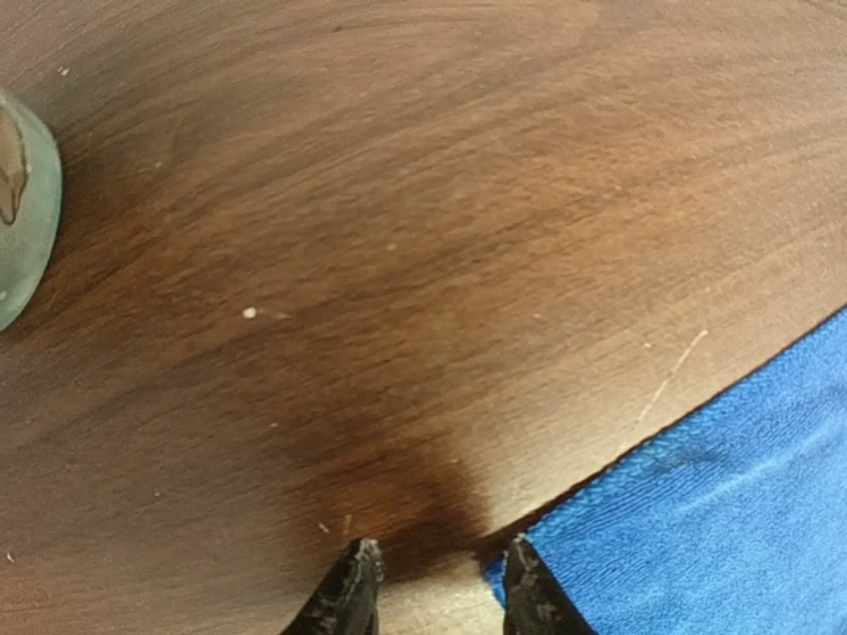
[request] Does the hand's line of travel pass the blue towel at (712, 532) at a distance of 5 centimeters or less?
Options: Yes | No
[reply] No
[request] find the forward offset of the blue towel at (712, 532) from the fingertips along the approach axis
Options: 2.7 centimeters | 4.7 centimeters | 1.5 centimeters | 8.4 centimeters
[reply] 1.5 centimeters
